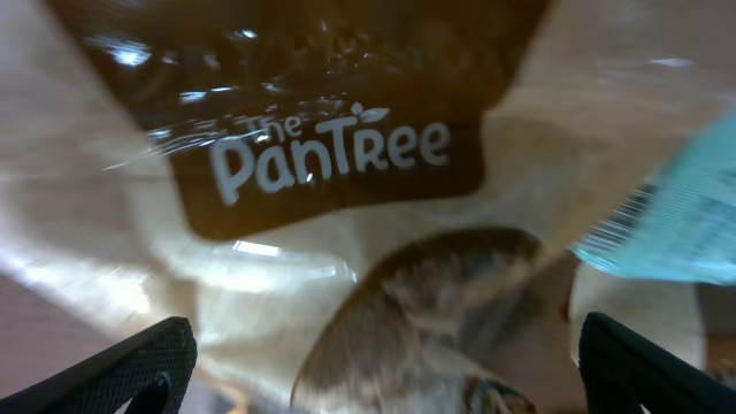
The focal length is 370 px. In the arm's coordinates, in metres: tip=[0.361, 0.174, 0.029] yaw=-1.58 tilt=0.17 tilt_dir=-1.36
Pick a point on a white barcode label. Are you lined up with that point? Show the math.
White barcode label: pixel (610, 235)
Where the gripper would land: (364, 332)
Error right in the image ~ 0.078 m
Error up in the image ~ 0.016 m
Image right, in the arm's axes = (cos(yaw), sin(yaw)) = (cos(-1.58), sin(-1.58)) = (-0.009, -1.000)
Image up, in the arm's axes = (-sin(yaw), cos(yaw)) = (1.000, -0.009)
Move = error right * image right + error up * image up = 0.078 * (-0.009, -1.000) + 0.016 * (1.000, -0.009) = (0.015, -0.078) m
Target = tip + move = (0.361, 0.174) + (0.015, -0.078) = (0.376, 0.096) m
Distance to move = sqrt(0.015**2 + (-0.078)**2) = 0.079 m
Lined up (within 0.02 m)? 0.079 >= 0.02, so no
